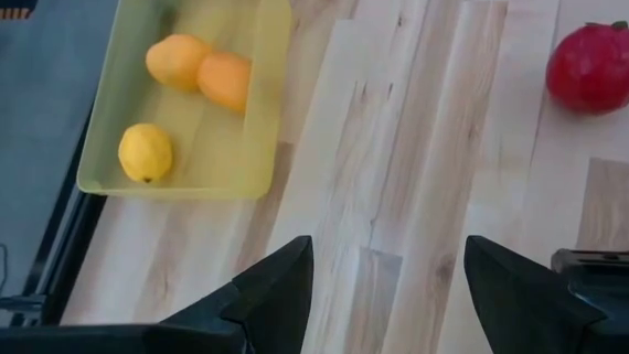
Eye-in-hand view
To aim straight at the tomato seen at (599, 61), how far up or down in the tool frame should the gripper travel?
Answer: up 57 mm
Where does the tray seen at (238, 19) sit laterally compared with the fingertips?
Answer: left 155 mm
how far is the tomato seen at (599, 61) in front of gripper along the direction its pointing
Answer: 167 mm
